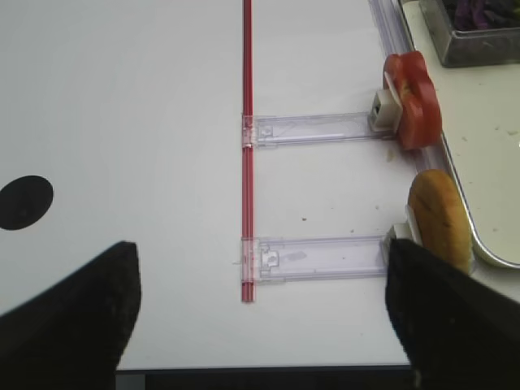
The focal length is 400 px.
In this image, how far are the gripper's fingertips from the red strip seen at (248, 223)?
About 243 millimetres straight-line.
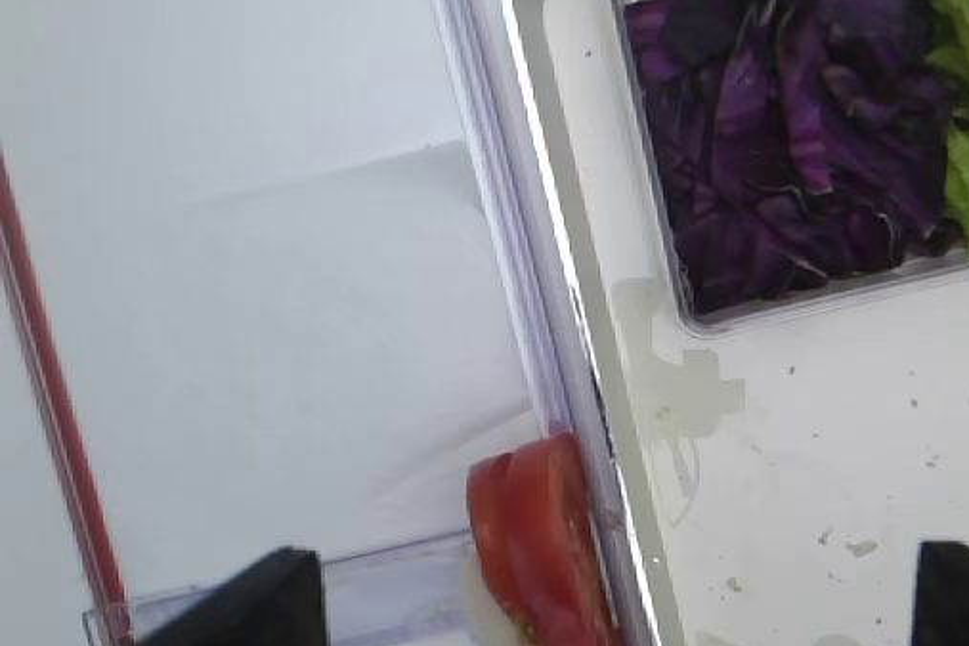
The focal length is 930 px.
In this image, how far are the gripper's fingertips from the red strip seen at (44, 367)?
About 281 millimetres straight-line.
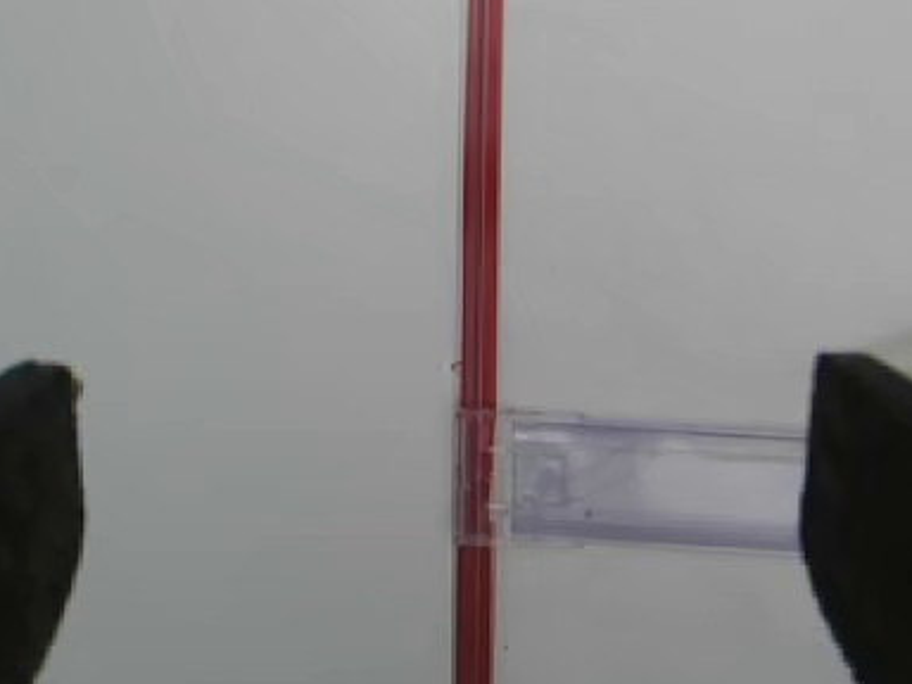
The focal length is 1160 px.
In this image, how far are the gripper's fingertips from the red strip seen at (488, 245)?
About 214 millimetres straight-line.
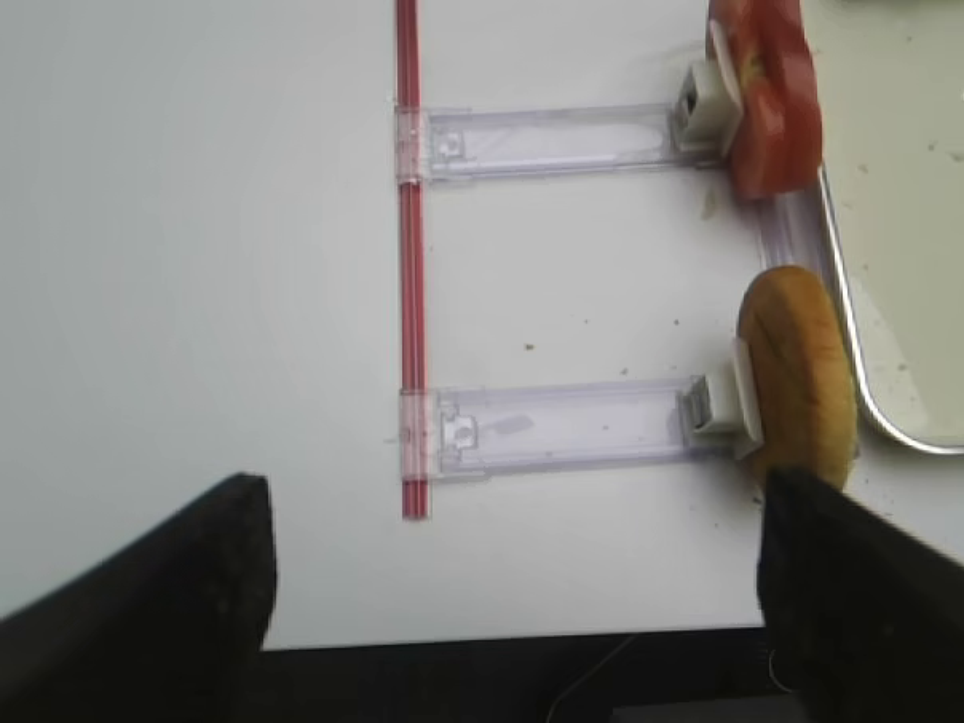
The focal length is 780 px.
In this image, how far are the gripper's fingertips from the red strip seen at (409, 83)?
About 313 millimetres straight-line.
